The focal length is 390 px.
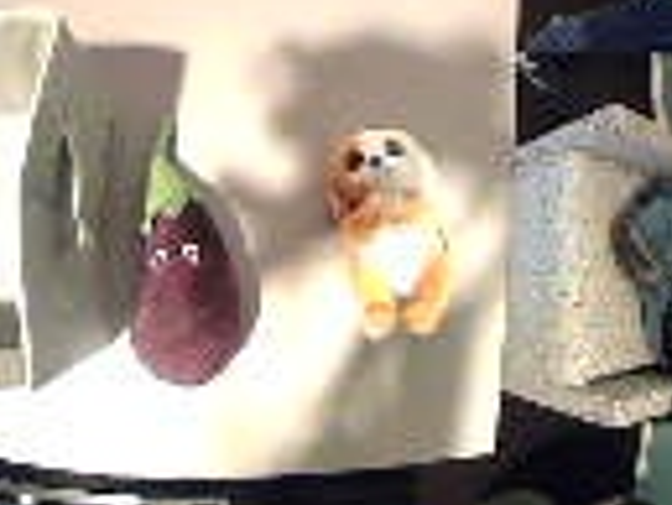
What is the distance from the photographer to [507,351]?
42.73 inches

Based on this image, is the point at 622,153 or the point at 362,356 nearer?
the point at 362,356

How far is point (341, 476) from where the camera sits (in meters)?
0.42

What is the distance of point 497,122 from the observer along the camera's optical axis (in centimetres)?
46.0

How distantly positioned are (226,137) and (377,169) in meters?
0.16

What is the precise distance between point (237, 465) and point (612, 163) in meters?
1.14

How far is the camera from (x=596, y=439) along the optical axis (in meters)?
1.36

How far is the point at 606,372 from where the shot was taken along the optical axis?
0.84m

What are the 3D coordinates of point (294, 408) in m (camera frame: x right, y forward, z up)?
(-0.046, 0.374, -0.151)

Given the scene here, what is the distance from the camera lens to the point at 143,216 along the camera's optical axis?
362 mm

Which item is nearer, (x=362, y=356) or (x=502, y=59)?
(x=362, y=356)

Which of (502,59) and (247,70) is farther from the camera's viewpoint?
(502,59)

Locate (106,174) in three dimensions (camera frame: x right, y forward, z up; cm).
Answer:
(-21.9, 35.7, 7.5)

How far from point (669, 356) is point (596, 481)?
96.8cm

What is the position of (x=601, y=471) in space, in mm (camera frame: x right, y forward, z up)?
(1181, 1344, -1031)

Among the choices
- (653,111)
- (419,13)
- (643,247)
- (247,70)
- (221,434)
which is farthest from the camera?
(653,111)

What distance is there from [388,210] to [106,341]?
0.918 feet

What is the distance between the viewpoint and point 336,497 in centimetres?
41.2

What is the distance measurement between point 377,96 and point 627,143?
811mm

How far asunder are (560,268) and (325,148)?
2.479 ft

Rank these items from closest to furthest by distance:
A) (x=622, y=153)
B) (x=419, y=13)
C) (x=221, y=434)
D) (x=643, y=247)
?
(x=221, y=434), (x=419, y=13), (x=643, y=247), (x=622, y=153)

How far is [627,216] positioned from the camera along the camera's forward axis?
862 mm

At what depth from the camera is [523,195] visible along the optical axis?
106.8 centimetres
